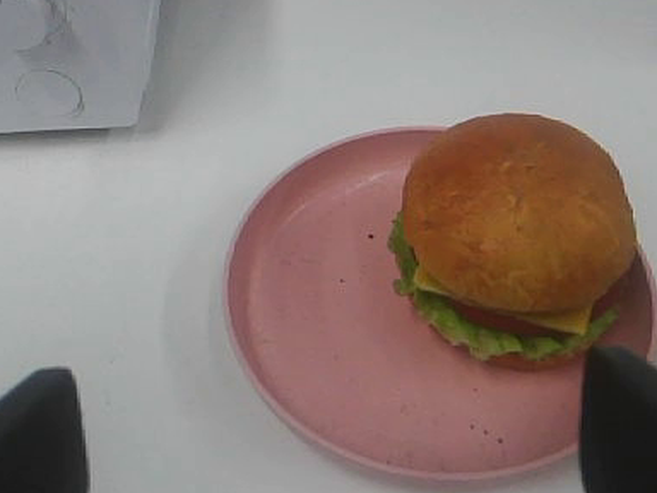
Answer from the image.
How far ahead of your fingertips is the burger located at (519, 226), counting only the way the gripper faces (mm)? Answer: around 194mm
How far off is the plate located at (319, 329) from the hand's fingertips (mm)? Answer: around 278mm
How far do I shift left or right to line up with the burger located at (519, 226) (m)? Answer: right by 0.080m
